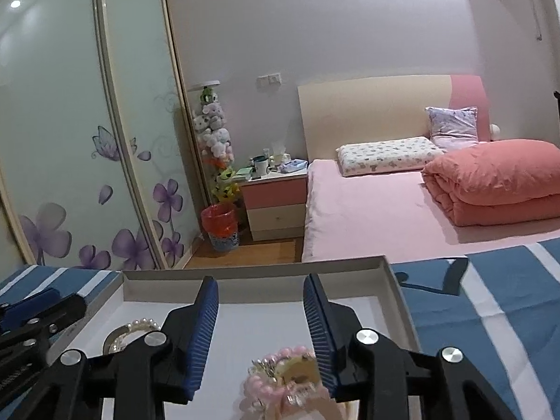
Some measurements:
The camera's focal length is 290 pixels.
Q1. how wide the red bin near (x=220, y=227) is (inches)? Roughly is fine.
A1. 9 inches

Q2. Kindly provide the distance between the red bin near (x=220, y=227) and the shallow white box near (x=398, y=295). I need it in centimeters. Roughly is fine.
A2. 177 centimeters

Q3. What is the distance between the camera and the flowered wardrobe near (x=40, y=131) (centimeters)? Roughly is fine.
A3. 90 centimeters

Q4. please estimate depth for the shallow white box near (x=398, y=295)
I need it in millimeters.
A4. 223 millimeters

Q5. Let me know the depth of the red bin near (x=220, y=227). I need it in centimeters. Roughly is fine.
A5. 194 centimeters

